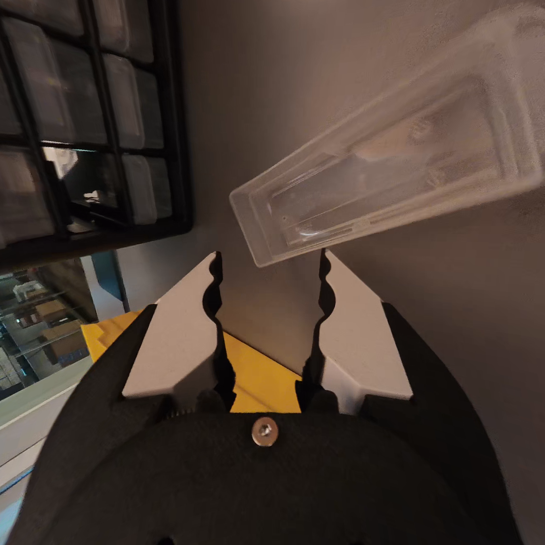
the surface at (520, 189)-the surface at (270, 320) closer to camera: surface at (520, 189)
3D dist the surface at (455, 277) to the surface at (520, 189) (centimeters): 5.0
nearer the camera, the surface at (203, 153) or the surface at (0, 252): surface at (0, 252)
the surface at (455, 277) distance from lens (centimeters): 13.5
the surface at (443, 217) z-depth (centimeters): 12.9
